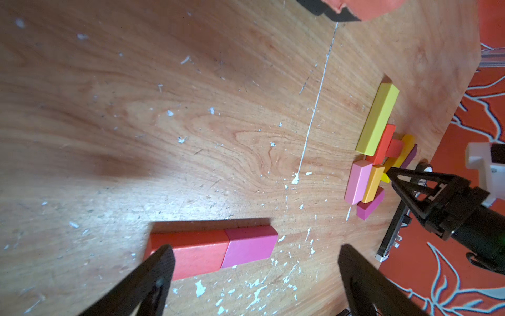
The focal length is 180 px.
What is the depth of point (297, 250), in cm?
24.8
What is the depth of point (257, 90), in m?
0.138
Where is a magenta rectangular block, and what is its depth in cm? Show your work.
Position in the image: (362, 167)
Edge pixels: (351, 204), (364, 159)
Span in the image = √((364 - 351)² + (204 - 159)²) = 47 px
Physical span ≈ 6.6 cm
Depth = focal length · physical span / span in the image = 180 · 6.6 / 47 = 25.3 cm
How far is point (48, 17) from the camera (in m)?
0.074
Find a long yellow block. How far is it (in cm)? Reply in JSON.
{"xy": [395, 162], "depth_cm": 31.1}
